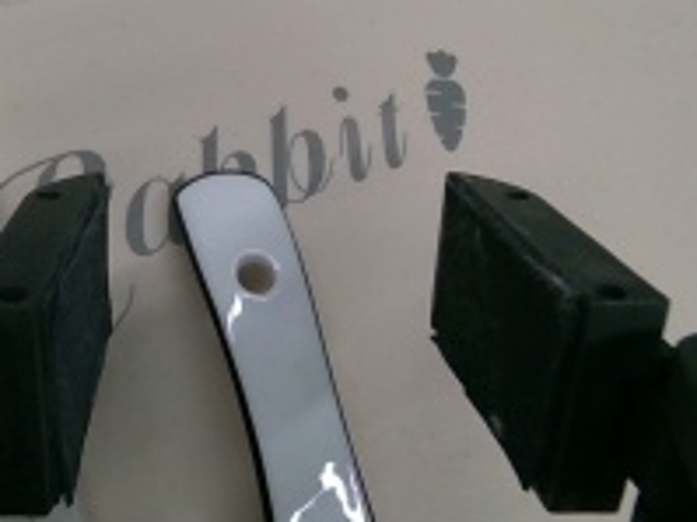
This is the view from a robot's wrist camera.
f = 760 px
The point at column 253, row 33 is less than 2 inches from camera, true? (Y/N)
N.
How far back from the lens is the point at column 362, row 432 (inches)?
5.0 inches.
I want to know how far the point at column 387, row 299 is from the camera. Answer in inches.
5.2 inches.
